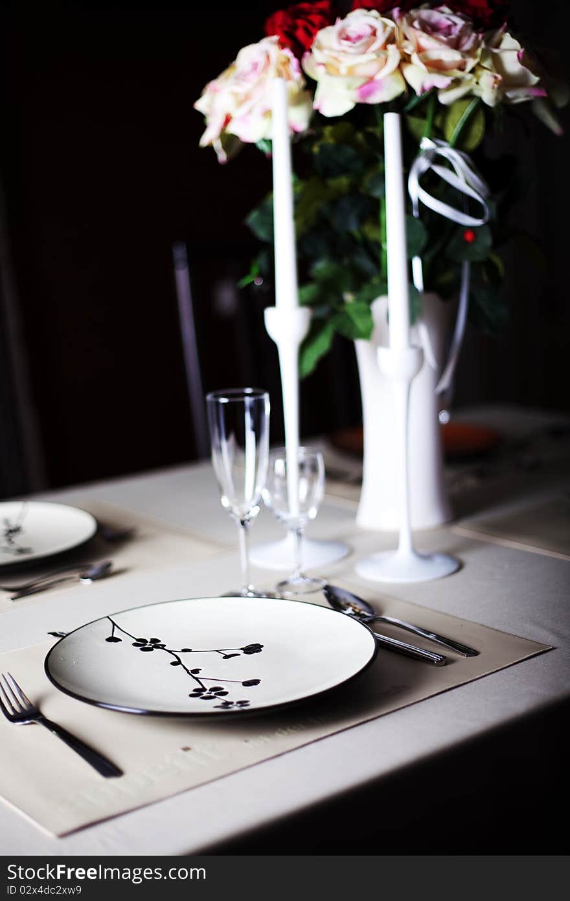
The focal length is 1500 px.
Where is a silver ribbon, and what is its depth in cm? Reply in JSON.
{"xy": [467, 190], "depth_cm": 151.7}
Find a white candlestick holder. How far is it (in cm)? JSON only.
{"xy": [287, 351], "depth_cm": 156.3}
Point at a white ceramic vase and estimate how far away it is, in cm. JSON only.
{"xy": [420, 425], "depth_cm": 162.8}
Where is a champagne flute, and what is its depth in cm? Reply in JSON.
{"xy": [240, 460], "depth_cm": 141.7}
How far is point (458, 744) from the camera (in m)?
1.142
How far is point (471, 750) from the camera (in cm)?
114.9
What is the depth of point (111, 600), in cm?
143.5
